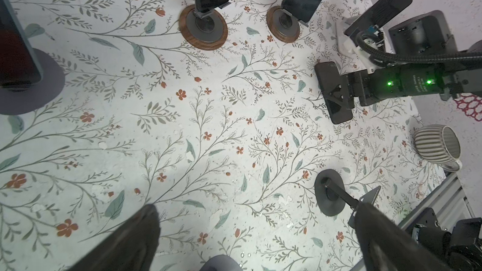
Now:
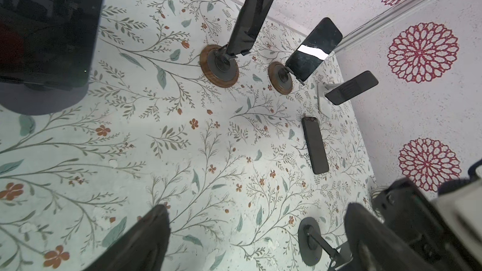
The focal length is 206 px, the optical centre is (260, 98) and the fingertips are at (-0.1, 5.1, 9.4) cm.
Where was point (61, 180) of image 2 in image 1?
[57, 166]
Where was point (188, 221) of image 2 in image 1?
[187, 187]
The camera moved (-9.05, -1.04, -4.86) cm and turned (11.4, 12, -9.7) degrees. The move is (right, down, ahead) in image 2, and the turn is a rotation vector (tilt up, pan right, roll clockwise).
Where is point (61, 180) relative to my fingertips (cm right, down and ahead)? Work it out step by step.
Match in image 1: (57, 166)
Lens distortion: small
Without the rotation = (57, 166) rotated by (-11.4, -12, 9.7) degrees = (-98, 190)
Shift in x = -98 − 61 = -159 px
Pixels from centre = -98 − 260 = -358 px
Depth = (focal length × move right − pixels from centre × move ahead) ÷ shift = (206 × (-9.05) − (-358) × (-4.86)) ÷ (-159) = (-1864.3 − 1739.88) ÷ (-159) = -3604.18 ÷ (-159) = 22.7 cm
Right of the camera ≈ -22.1 cm
Down from the camera ≈ 8.6 cm
Offset = (right, down, depth) − fingertips = (-22.1, 8.6, 22.7) − (-0.1, 5.1, 9.4) = (-22.0, 3.5, 13.3) cm
Between the fingers? no
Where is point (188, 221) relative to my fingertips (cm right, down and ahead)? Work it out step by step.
Match in image 1: (187, 187)
Lens distortion: small
Without the rotation = (187, 187) rotated by (-11.4, -12, 9.7) degrees = (99, 234)
Shift in x = 99 − 188 = -89 px
Pixels from centre = 99 − 260 = -161 px
Depth = (focal length × move right − pixels from centre × move ahead) ÷ shift = (206 × (-9.05) − (-161) × (-4.86)) ÷ (-89) = (-1864.3 − 782.46) ÷ (-89) = -2646.76 ÷ (-89) = 29.7 cm
Right of the camera ≈ -10.3 cm
Down from the camera ≈ 16.7 cm
Offset = (right, down, depth) − fingertips = (-10.3, 16.7, 29.7) − (-0.1, 5.1, 9.4) = (-10.2, 11.6, 20.3) cm
Between the fingers? no
